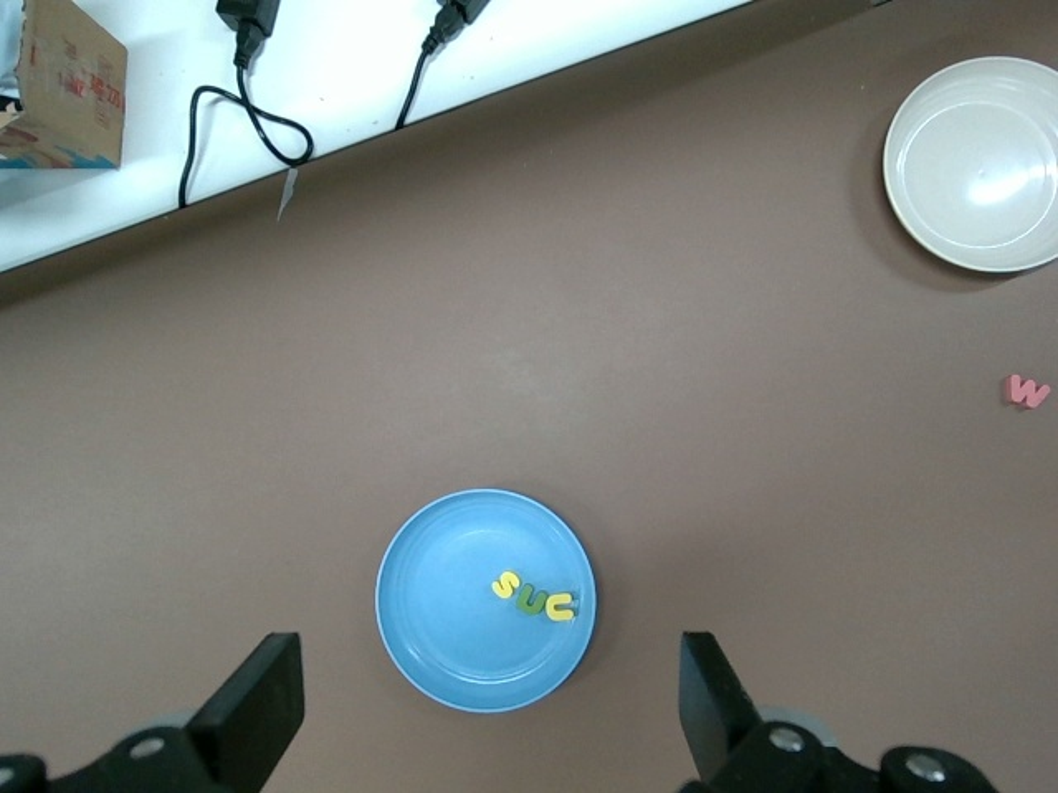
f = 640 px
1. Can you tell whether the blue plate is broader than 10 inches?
Nope
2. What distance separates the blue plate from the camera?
23.0 inches
